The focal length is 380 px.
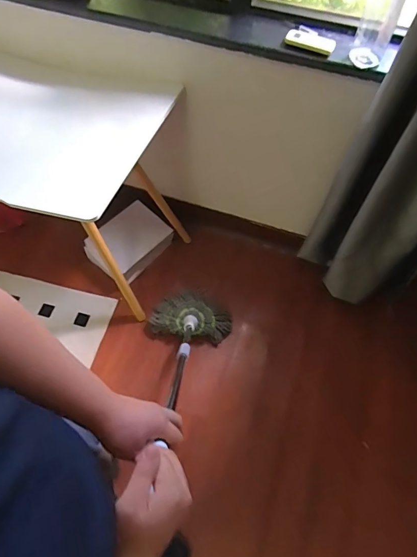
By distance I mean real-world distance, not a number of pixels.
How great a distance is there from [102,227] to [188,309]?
1.625ft

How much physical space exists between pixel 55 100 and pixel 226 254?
0.838 metres

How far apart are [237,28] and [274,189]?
557 mm

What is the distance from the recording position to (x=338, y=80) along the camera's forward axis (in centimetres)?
98.5

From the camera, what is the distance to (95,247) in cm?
154.6

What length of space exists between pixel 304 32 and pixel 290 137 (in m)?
0.305

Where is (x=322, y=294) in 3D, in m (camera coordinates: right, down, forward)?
(0.461, 0.064, 1.526)

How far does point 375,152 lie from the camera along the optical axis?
1.060 metres

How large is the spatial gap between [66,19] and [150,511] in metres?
1.258

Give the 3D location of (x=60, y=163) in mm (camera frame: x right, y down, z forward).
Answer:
(-521, -405, 1338)

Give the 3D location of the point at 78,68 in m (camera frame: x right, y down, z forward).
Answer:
(-0.428, -0.689, 1.240)

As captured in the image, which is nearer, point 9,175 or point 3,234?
point 9,175

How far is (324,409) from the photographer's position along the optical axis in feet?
4.533

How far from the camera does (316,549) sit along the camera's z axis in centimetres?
115.6

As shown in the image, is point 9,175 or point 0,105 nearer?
point 0,105

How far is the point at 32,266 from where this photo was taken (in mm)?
1690

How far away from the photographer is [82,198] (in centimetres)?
140.9

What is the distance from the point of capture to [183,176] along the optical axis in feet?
4.913

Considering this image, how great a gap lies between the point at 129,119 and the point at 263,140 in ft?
1.456

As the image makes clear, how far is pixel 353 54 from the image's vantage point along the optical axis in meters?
0.965

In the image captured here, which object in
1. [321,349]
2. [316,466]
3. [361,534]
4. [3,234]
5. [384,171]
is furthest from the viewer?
[3,234]

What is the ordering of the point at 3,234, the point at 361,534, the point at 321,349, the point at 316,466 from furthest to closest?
the point at 3,234
the point at 321,349
the point at 316,466
the point at 361,534

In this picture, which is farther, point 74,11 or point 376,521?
point 376,521
